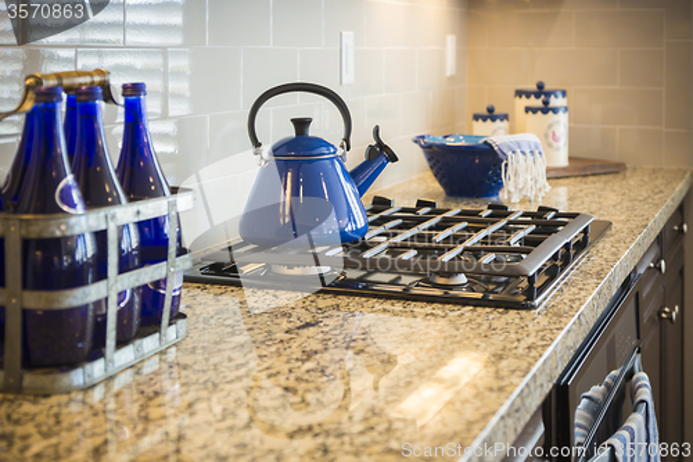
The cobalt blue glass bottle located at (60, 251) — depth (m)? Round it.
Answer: 1.14 meters
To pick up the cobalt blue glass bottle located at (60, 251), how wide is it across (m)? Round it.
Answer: 0.07 meters
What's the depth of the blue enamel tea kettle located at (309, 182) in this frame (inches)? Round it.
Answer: 61 inches
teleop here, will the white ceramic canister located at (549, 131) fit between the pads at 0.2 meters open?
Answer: yes
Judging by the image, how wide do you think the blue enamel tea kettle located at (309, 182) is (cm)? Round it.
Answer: 23 centimeters
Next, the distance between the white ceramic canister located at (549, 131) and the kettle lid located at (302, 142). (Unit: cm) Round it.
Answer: 110 centimeters
